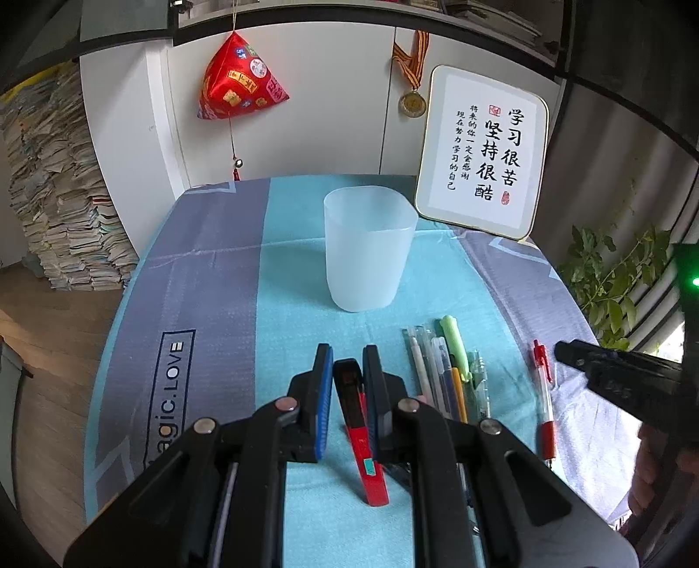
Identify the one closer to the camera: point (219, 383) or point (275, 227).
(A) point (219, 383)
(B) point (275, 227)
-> A
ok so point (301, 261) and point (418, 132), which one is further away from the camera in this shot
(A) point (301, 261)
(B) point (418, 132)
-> B
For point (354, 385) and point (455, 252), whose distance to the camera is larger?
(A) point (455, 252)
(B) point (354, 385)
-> A
